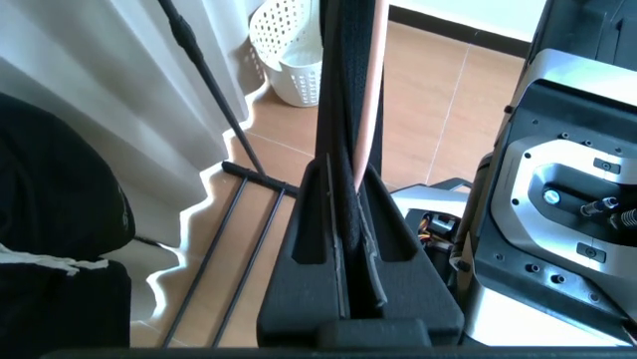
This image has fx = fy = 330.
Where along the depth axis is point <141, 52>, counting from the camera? 74.3cm
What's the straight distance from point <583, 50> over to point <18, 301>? 72.7cm
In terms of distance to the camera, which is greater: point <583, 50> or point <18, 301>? point <583, 50>
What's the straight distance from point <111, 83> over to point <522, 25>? 161.8cm
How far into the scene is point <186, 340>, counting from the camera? 116.4cm
